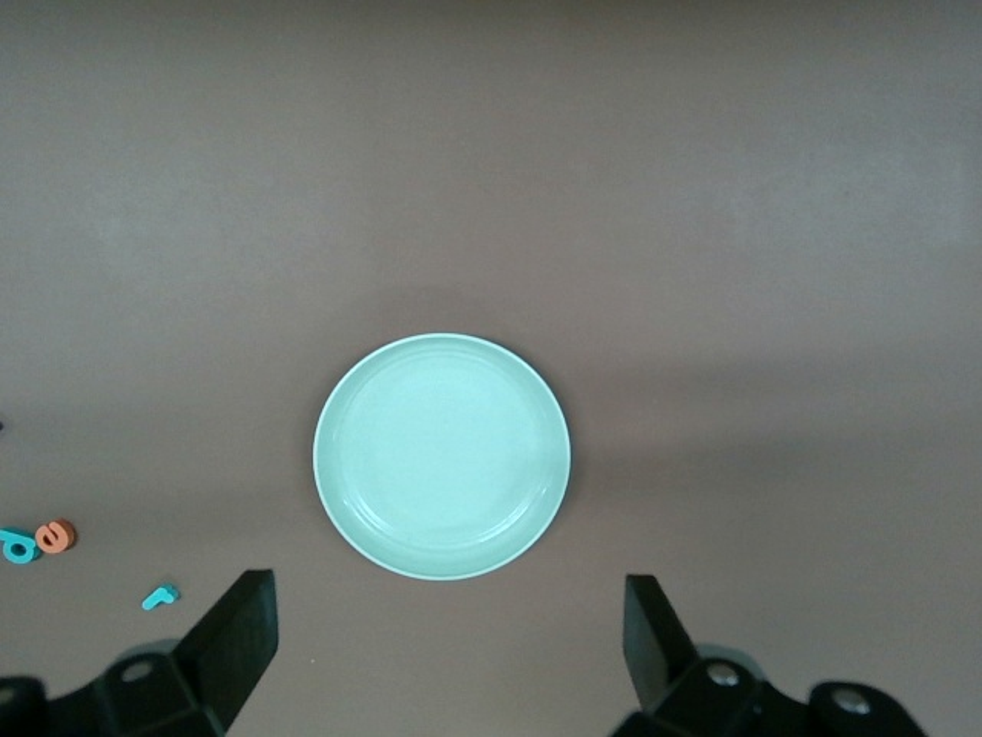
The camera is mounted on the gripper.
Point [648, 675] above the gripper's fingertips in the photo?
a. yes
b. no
b.
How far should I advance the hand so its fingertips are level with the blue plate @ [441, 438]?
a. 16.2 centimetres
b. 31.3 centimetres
b.
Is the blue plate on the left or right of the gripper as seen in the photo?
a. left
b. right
a.
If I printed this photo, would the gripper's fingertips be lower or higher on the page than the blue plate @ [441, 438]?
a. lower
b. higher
a.
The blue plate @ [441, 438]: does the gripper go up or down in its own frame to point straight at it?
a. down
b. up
a.
